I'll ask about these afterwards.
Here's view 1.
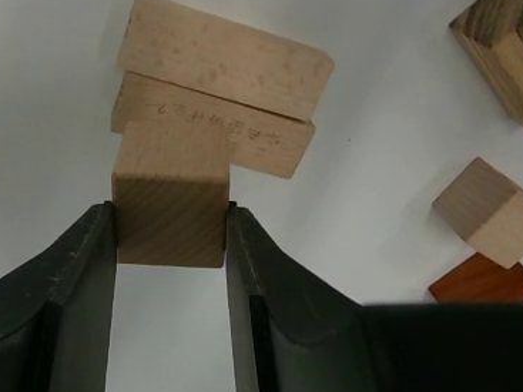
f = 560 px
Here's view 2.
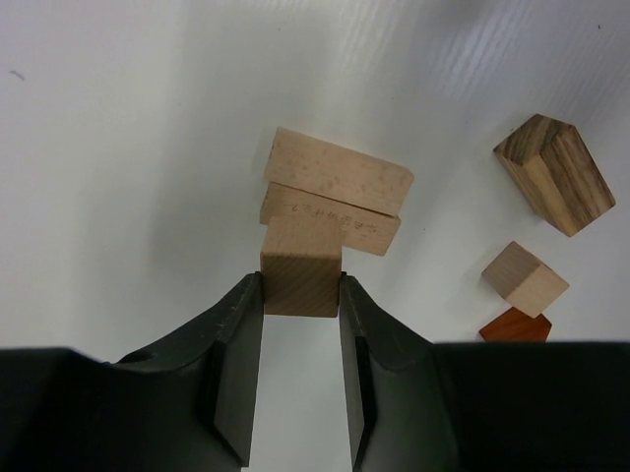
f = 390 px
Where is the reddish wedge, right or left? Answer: right
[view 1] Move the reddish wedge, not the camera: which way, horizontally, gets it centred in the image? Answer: left
